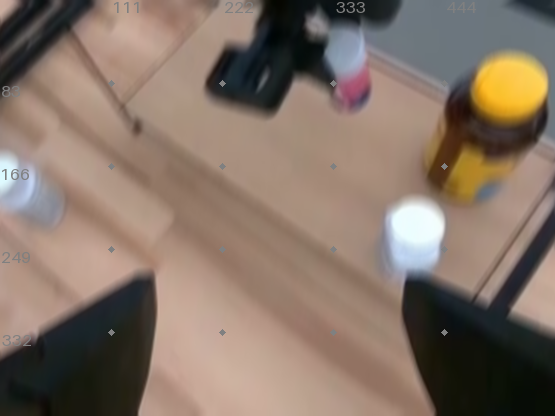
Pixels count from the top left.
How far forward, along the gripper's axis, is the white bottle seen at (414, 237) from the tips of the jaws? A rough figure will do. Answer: 238 millimeters.
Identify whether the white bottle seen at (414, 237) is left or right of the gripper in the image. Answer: Right.
